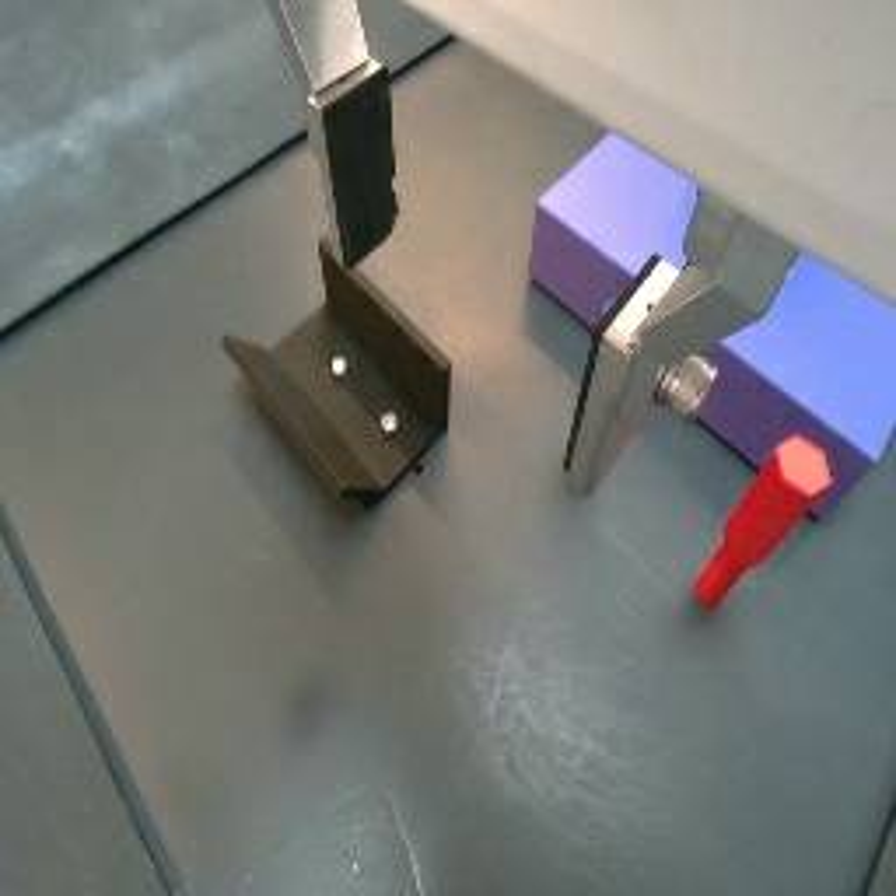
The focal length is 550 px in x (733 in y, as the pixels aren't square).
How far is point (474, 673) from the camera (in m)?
0.290
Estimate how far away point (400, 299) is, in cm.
41.0
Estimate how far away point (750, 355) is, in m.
0.316
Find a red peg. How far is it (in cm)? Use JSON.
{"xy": [799, 470], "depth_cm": 22.7}
